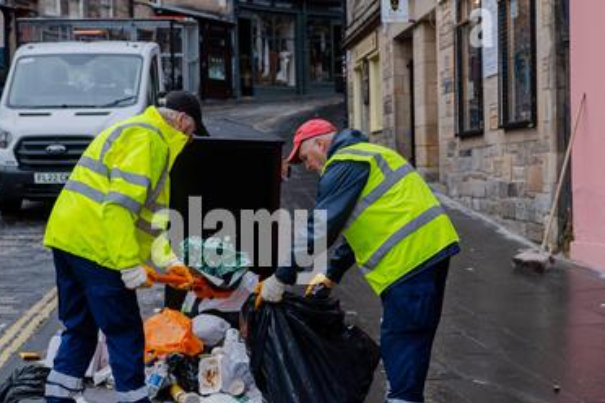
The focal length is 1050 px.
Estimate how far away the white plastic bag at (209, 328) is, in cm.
636.7
